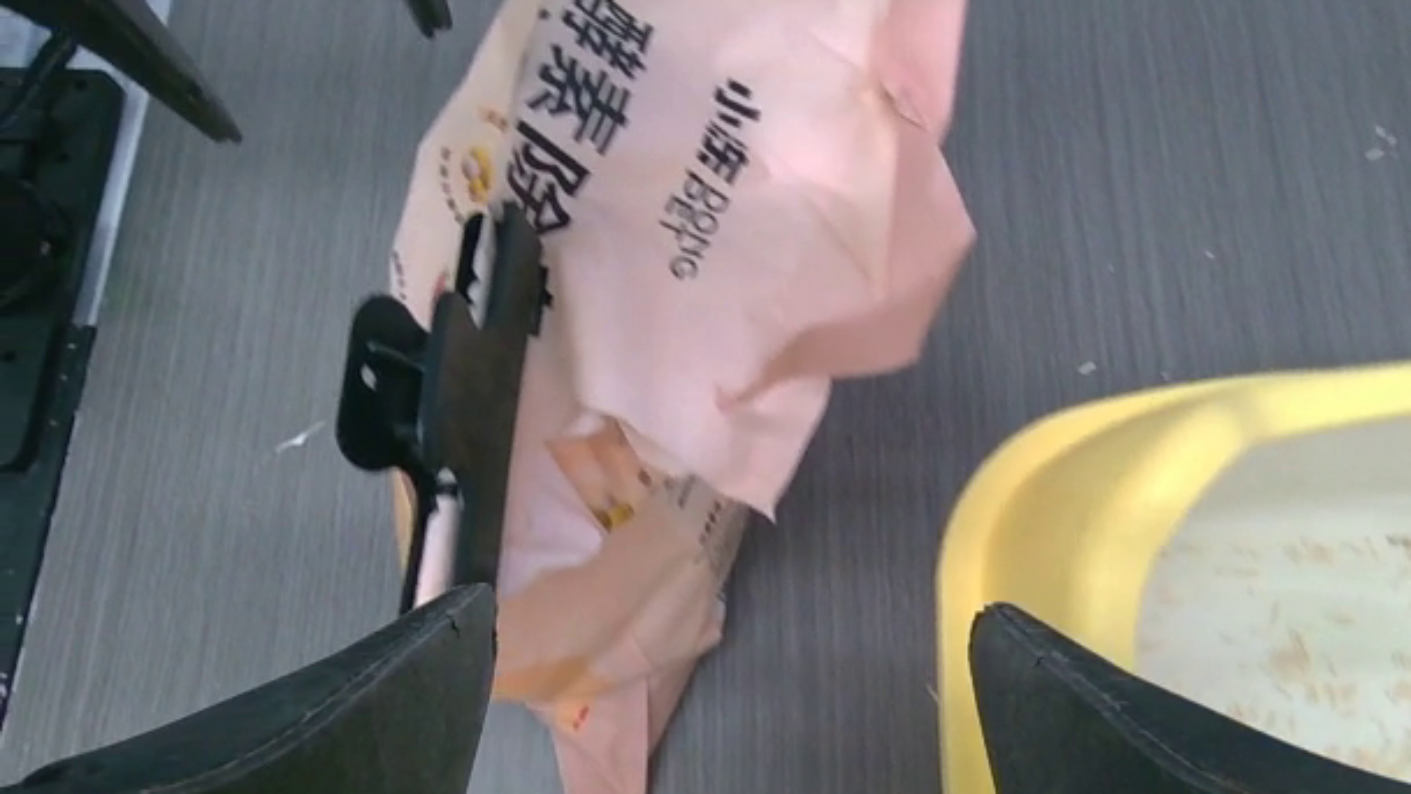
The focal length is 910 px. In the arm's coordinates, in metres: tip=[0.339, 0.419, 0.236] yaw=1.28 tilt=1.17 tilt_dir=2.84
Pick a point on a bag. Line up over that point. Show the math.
Bag: at (713, 126)
Where the gripper would land: (721, 716)
Offset right in the picture ≈ -0.005 m
Offset up in the picture ≈ 0.138 m
Picture right, in the arm's axes = (cos(yaw), sin(yaw)) = (cos(1.28), sin(1.28)) = (0.287, 0.958)
Picture up, in the arm's axes = (-sin(yaw), cos(yaw)) = (-0.958, 0.287)
Move = offset right * picture right + offset up * picture up = -0.005 * (0.287, 0.958) + 0.138 * (-0.958, 0.287) = (-0.134, 0.035) m
Goal = tip + move = (0.339, 0.419) + (-0.134, 0.035) = (0.205, 0.454) m
Length of the move = sqrt((-0.134)^2 + 0.035^2) = 0.138 m
Lined up before the move (within 0.02 m)? 0.138 >= 0.02, so no
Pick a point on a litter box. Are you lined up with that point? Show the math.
Litter box: at (1261, 544)
Where the gripper would land: (721, 716)
Offset right in the picture ≈ 0.220 m
Offset up in the picture ≈ 0.069 m
Picture right, in the arm's axes = (cos(yaw), sin(yaw)) = (cos(1.28), sin(1.28)) = (0.287, 0.958)
Picture up, in the arm's axes = (-sin(yaw), cos(yaw)) = (-0.958, 0.287)
Move = offset right * picture right + offset up * picture up = 0.220 * (0.287, 0.958) + 0.069 * (-0.958, 0.287) = (-0.003, 0.231) m
Goal = tip + move = (0.339, 0.419) + (-0.003, 0.231) = (0.336, 0.650) m
Length of the move = sqrt((-0.003)^2 + 0.231^2) = 0.231 m
Lined up (within 0.02 m)? 0.231 >= 0.02, so no
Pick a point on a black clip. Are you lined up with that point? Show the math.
Black clip: at (430, 398)
Where the gripper would land: (721, 716)
Offset right in the picture ≈ -0.059 m
Offset up in the picture ≈ 0.046 m
Picture right, in the arm's axes = (cos(yaw), sin(yaw)) = (cos(1.28), sin(1.28)) = (0.287, 0.958)
Picture up, in the arm's axes = (-sin(yaw), cos(yaw)) = (-0.958, 0.287)
Move = offset right * picture right + offset up * picture up = -0.059 * (0.287, 0.958) + 0.046 * (-0.958, 0.287) = (-0.061, -0.043) m
Goal = tip + move = (0.339, 0.419) + (-0.061, -0.043) = (0.278, 0.376) m
Length of the move = sqrt((-0.061)^2 + (-0.043)^2) = 0.075 m
Lined up (within 0.02 m)? 0.075 >= 0.02, so no
